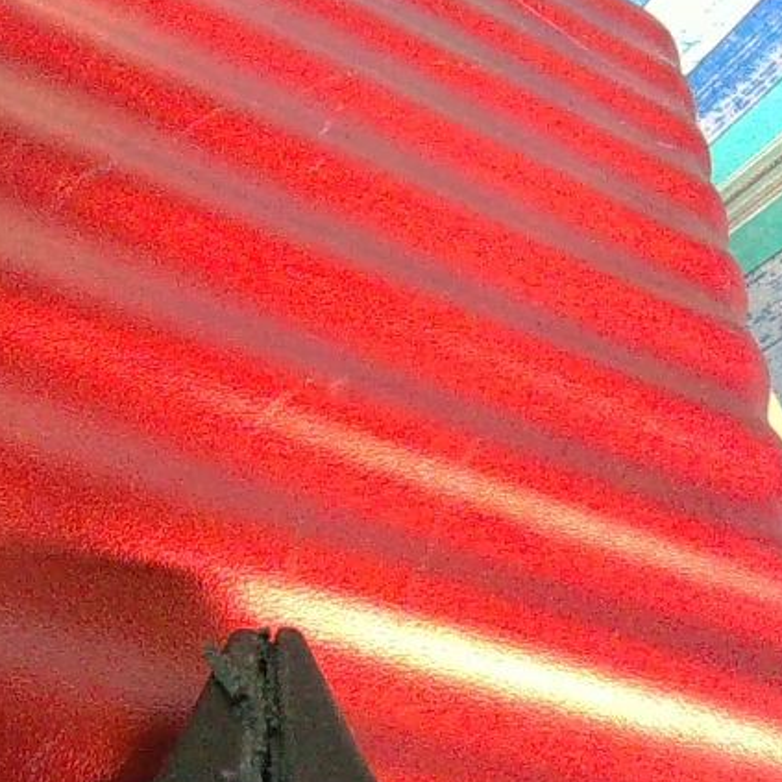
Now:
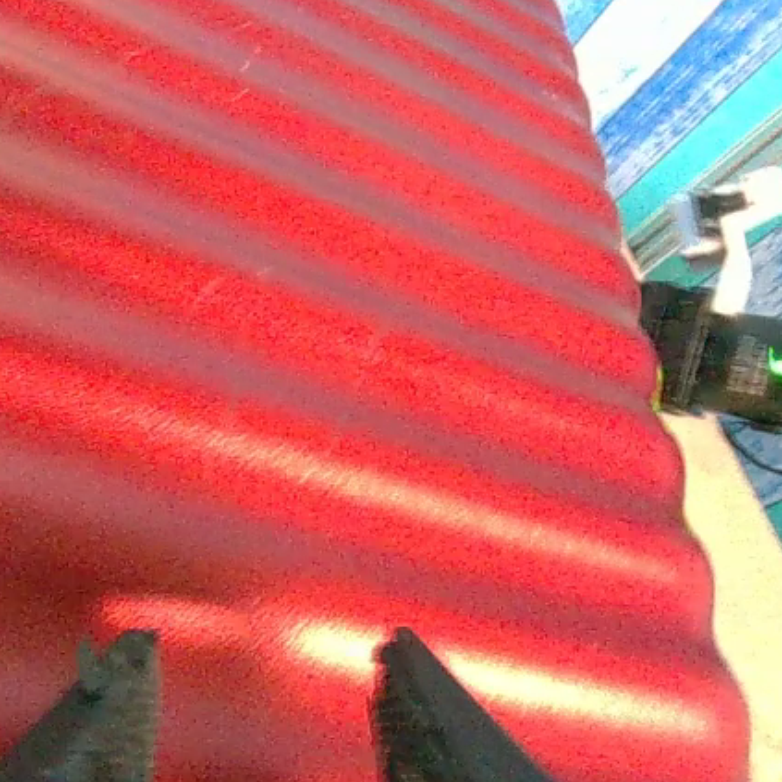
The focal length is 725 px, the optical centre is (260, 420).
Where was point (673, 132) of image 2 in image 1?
[736, 106]
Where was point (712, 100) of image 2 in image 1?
[779, 71]
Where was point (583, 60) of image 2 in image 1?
hidden
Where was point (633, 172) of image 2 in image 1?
hidden
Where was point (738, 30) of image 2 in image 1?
out of view
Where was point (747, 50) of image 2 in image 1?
out of view
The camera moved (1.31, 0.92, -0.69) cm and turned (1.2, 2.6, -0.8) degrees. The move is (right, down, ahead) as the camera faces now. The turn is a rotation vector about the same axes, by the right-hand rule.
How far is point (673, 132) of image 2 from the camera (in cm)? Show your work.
In image 1: (736, 106)
Lens distortion: small
Corrected for the turn = (736, 106) rotated by (-1.2, -2.6, 0.8) degrees = (691, 139)
Parallax in x = 691 - 673 = 18 px
Pixels from centre = 691 - 260 = 431 px
Depth = (focal length · move right - pixels from centre · move ahead) / parallax = (725 · 1.31 - 431 · (-0.69)) / 18 = (949.75 - (-297.39)) / 18 = 1247.14 / 18 = 69.3 cm
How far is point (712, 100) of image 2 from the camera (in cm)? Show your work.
In image 1: (779, 71)
Lens distortion: small
Corrected for the turn = (779, 71) rotated by (-1.2, -2.6, 0.8) degrees = (731, 107)
Parallax in x = 731 - 712 = 19 px
Pixels from centre = 731 - 260 = 471 px
Depth = (focal length · move right - pixels from centre · move ahead) / parallax = (725 · 1.31 - 471 · (-0.69)) / 19 = (949.75 - (-324.99)) / 19 = 1274.74 / 19 = 67.1 cm
